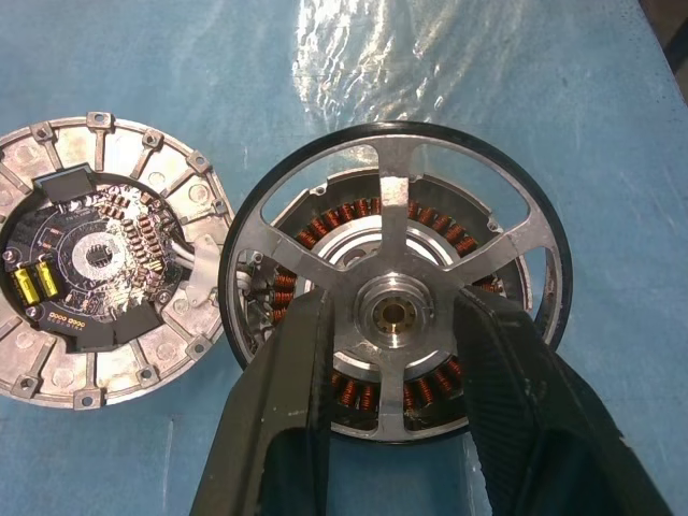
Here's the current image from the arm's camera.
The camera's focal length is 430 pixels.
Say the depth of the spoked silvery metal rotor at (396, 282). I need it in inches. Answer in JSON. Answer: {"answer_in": 4.0}
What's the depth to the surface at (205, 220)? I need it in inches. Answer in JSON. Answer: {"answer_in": 5.4}
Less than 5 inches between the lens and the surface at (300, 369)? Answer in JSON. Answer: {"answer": true}
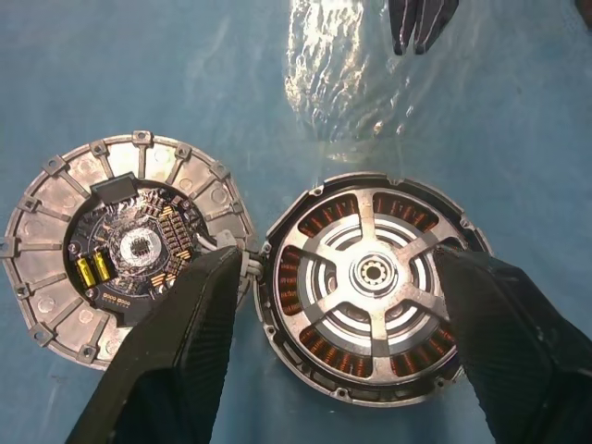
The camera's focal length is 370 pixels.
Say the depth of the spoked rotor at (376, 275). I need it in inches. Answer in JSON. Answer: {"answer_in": 5.8}
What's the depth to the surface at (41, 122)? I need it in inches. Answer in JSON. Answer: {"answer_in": 9.8}
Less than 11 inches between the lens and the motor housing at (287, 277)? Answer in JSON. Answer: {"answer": true}
